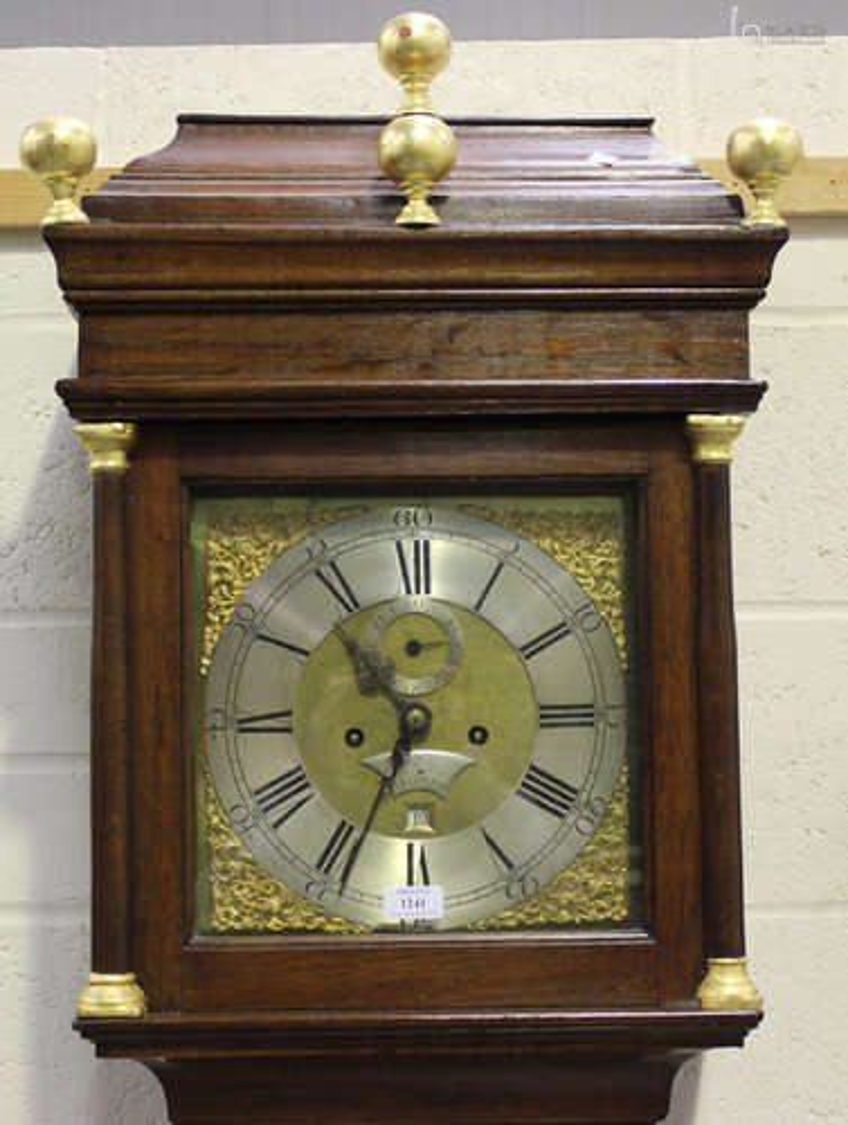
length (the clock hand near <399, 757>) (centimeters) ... 14
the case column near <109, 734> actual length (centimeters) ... 40
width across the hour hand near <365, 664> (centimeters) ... 2
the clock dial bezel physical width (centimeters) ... 28
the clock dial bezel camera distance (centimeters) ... 159
